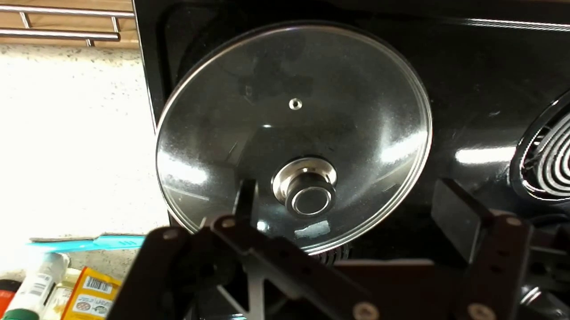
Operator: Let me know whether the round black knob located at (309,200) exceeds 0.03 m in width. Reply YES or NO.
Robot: YES
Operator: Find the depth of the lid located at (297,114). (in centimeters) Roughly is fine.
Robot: 27 cm from the camera.
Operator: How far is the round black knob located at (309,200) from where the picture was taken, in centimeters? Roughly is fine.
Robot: Depth: 28 cm.
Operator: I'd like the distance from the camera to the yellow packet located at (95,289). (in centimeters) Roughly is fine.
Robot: 52 cm, roughly.
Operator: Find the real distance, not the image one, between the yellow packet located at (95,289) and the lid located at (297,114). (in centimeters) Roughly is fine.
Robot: I'd say 47 cm.
